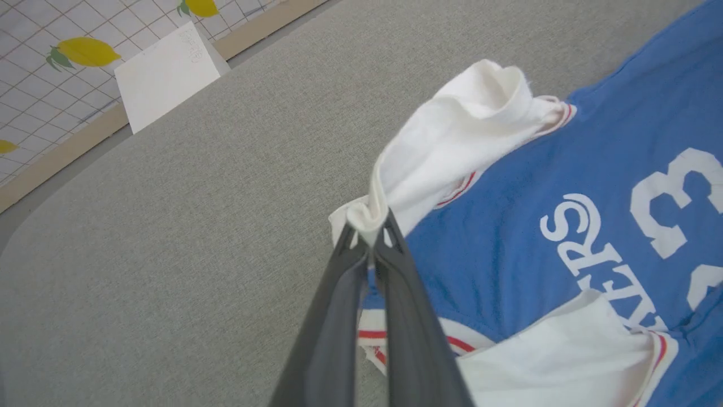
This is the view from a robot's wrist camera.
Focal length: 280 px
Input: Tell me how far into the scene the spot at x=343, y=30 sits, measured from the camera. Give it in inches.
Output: 11
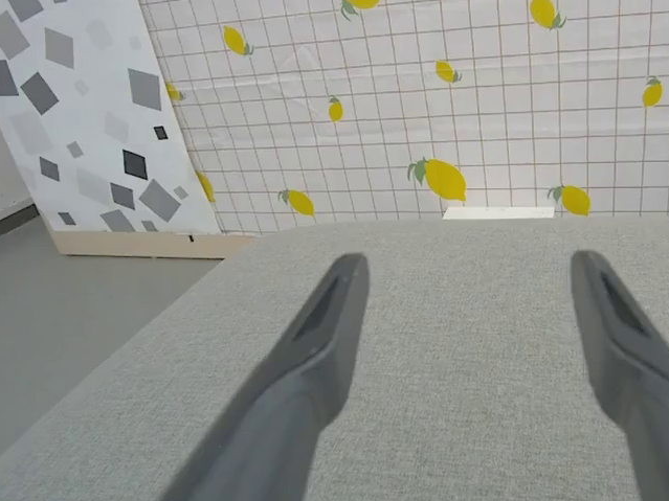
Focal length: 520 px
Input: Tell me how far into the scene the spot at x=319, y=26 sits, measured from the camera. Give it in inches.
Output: 38
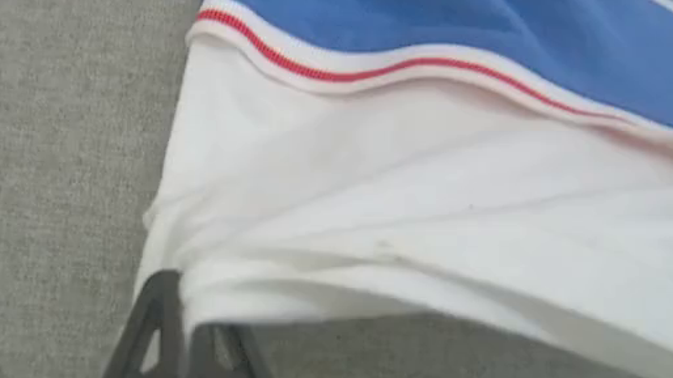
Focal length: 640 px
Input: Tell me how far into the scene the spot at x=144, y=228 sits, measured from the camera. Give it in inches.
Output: 6
